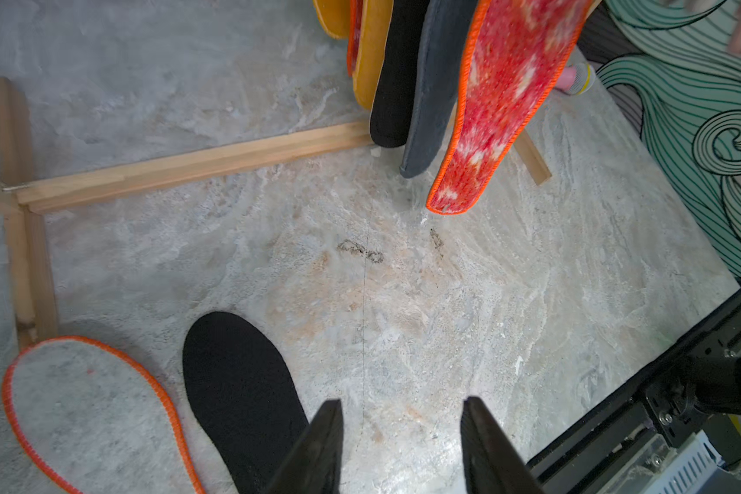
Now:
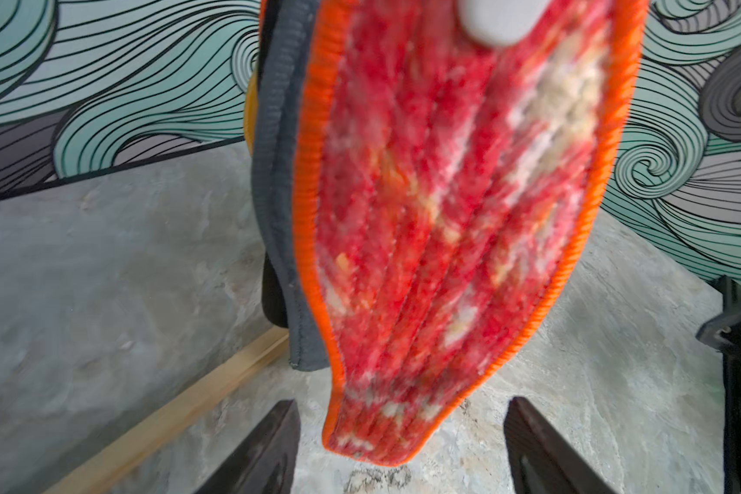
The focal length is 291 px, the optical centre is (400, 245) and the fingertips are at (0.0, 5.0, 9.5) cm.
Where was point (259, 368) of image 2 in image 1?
[307, 156]
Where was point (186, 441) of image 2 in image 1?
[254, 177]
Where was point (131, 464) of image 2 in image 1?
[225, 168]
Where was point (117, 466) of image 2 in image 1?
[220, 159]
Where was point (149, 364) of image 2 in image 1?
[240, 126]
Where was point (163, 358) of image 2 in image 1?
[249, 125]
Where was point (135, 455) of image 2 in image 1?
[231, 160]
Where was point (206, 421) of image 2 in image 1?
[267, 171]
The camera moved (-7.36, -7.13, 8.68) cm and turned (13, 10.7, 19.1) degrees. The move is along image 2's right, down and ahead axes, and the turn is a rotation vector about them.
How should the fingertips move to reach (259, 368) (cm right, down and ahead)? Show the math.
Same point in image 1: (307, 156)
Lens distortion: small, but non-square pixels can throw off triangulation
Depth by eye ≈ 25.7 cm
Right of the camera ≈ -12.5 cm
Down from the camera ≈ 10.1 cm
Offset = (right, down, depth) - fingertips = (-12.5, 10.1, 25.7) - (0.0, 5.0, 9.5) = (-12.5, 5.1, 16.2) cm
Between the fingers? no
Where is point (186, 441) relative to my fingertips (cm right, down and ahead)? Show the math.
Same point in image 1: (254, 177)
Lens distortion: small, but non-square pixels can throw off triangulation
Depth by eye ≈ 22.1 cm
Right of the camera ≈ -16.3 cm
Down from the camera ≈ 14.0 cm
Offset = (right, down, depth) - fingertips = (-16.3, 14.0, 22.1) - (0.0, 5.0, 9.5) = (-16.3, 9.0, 12.6) cm
Between the fingers? no
